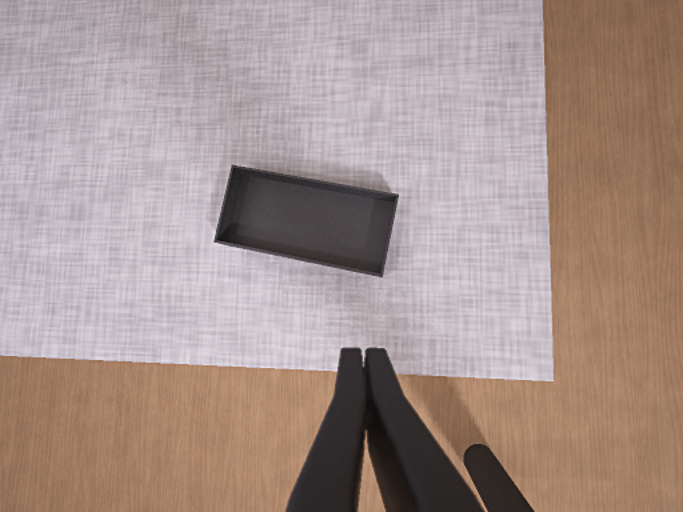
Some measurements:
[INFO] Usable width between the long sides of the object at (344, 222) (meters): 0.08
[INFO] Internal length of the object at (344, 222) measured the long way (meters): 0.17
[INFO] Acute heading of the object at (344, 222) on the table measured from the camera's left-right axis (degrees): 12
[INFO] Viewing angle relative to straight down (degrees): 8
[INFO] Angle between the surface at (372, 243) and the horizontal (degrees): 0
